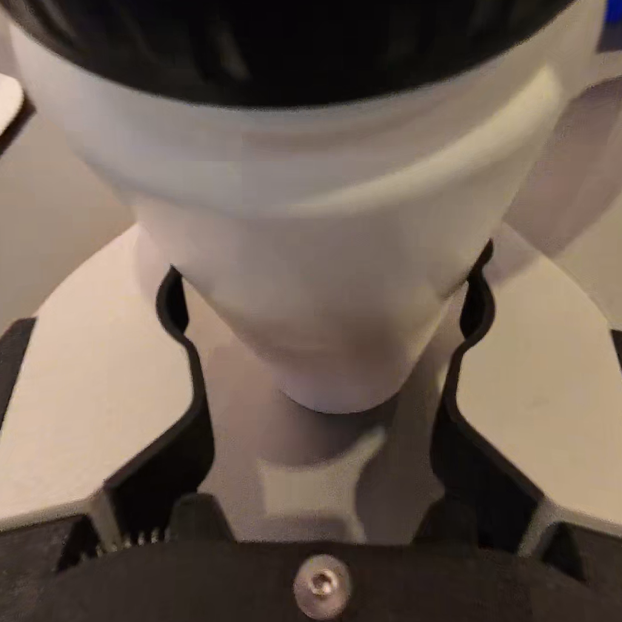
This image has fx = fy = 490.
Q1. Is the distance from the camera to the spot at pixel (x=587, y=145) smaller than the distance from the camera to the spot at pixel (x=148, y=362)? Write 1 for yes and 0 for no.
A1. 0

Q2. what is distance of the spot at pixel (x=441, y=423) to the camera
Use millimetres.
A2. It's about 76 mm away.

Q3. Which is the more distant of the spot at pixel (x=419, y=564) and the spot at pixel (x=85, y=266)?
A3. That's the spot at pixel (x=85, y=266).

